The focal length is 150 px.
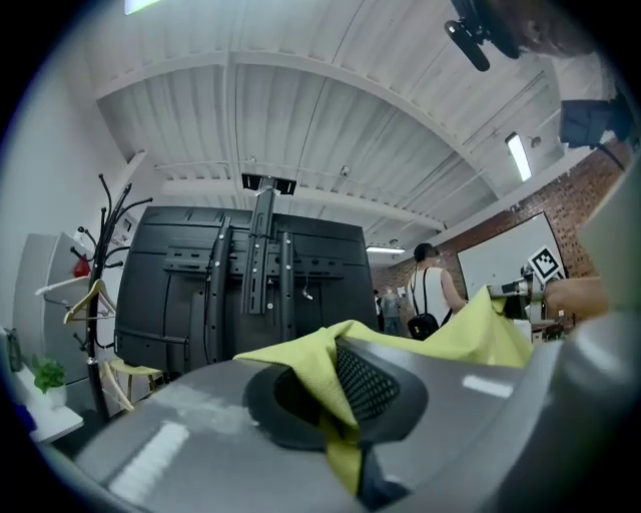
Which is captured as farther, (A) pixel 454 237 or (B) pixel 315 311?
(A) pixel 454 237

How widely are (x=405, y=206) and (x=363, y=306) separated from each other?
255.5 centimetres

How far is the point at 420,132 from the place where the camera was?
1202 mm

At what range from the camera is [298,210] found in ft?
8.381

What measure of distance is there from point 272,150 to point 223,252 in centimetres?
163.1

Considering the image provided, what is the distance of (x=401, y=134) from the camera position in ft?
4.166

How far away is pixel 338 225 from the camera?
79.9cm

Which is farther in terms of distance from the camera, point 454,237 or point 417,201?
point 454,237

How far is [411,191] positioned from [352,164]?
1142 millimetres

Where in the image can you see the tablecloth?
(471,336)

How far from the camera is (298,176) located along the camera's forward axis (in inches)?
73.73

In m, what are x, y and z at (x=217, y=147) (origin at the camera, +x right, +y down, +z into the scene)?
(-1.195, -1.286, 1.299)

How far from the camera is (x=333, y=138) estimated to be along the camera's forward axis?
1375 millimetres

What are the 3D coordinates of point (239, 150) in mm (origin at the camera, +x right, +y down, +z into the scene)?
(-946, -1256, 1398)

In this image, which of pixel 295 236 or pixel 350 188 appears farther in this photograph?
pixel 350 188

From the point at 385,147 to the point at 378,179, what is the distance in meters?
0.516

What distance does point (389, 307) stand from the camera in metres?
3.491

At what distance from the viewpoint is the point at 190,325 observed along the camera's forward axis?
38.7 cm
